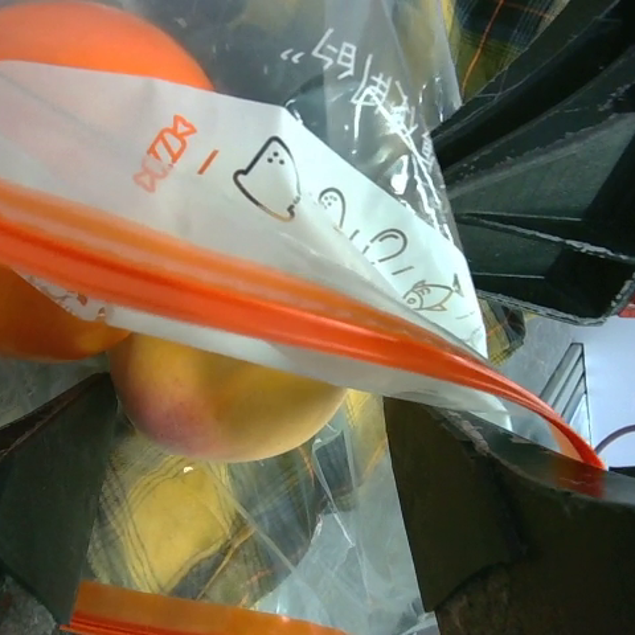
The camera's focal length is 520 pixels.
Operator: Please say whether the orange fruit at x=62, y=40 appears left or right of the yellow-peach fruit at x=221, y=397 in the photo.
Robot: left
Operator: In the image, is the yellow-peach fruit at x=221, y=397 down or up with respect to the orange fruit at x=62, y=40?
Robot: down
